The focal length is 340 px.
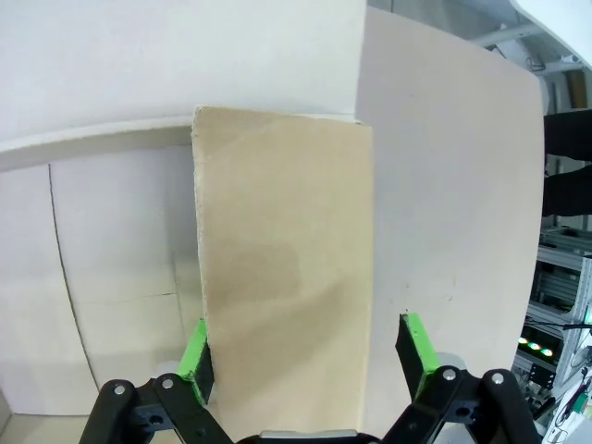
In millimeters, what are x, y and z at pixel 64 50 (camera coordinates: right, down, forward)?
(-119, -92, 124)

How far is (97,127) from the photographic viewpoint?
5.83 inches

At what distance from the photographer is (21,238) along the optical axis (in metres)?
0.217

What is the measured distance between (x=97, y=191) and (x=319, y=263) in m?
0.188

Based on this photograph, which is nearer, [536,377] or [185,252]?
[185,252]

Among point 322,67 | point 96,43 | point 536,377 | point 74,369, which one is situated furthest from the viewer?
point 536,377

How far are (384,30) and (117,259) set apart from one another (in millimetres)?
341

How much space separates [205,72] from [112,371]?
0.880 ft

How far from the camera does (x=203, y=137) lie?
13.4 centimetres

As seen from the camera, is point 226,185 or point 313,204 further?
point 313,204

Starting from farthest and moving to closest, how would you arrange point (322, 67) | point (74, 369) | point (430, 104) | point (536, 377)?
point (536, 377) → point (430, 104) → point (74, 369) → point (322, 67)

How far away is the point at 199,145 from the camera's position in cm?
13.4

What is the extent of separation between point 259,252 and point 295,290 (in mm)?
32

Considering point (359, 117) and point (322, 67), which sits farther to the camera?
point (359, 117)

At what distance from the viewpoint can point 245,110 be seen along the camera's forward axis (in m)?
0.145

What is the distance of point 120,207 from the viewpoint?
246 millimetres

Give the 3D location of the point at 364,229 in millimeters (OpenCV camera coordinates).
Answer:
(42, 0, 202)

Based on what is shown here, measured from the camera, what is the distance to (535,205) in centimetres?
43.6

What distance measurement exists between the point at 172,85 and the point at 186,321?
0.665 ft

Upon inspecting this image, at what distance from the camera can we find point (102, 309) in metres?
0.252

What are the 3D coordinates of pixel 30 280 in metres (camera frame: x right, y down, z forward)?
(-0.231, 0.044, 0.224)

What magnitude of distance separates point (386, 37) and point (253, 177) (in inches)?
10.26

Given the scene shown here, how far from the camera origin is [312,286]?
181mm
